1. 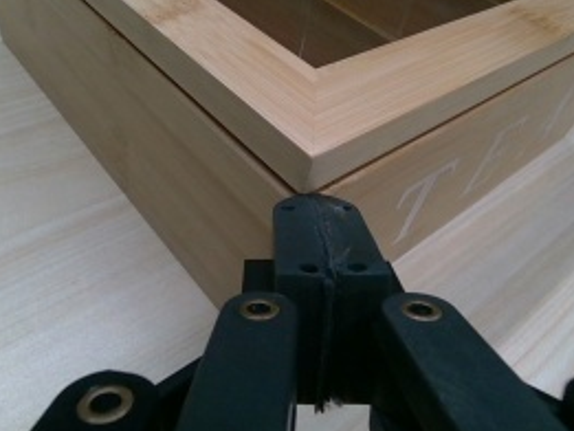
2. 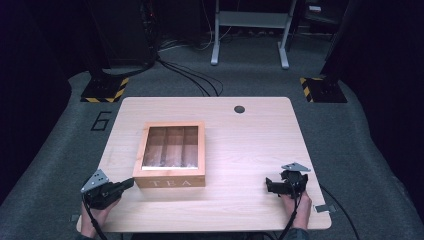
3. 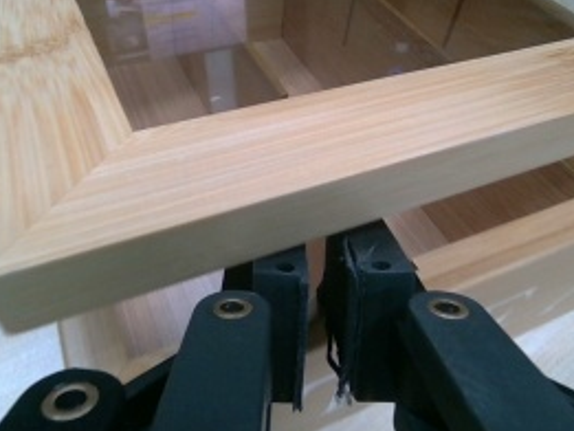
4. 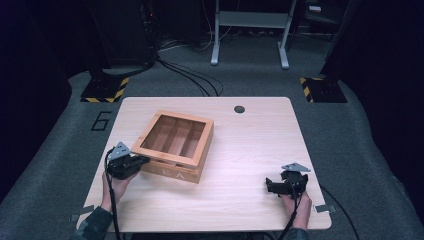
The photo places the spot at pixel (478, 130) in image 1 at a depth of 160 millimeters.
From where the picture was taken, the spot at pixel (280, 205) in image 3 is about 76 millimeters away.
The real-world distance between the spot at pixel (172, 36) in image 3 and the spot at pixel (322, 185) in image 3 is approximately 240 millimeters.
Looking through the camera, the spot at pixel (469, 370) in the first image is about 61 millimeters away.
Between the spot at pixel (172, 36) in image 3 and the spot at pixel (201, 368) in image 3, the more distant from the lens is the spot at pixel (172, 36) in image 3.
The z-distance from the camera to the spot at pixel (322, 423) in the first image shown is 148 millimeters.
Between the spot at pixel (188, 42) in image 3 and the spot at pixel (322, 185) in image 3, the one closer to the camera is the spot at pixel (322, 185) in image 3.
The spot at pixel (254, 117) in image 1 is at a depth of 93 millimeters.
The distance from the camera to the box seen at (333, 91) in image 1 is 99 millimeters.
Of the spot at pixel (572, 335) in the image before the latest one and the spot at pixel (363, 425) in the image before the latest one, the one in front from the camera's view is the spot at pixel (363, 425) in the image before the latest one.
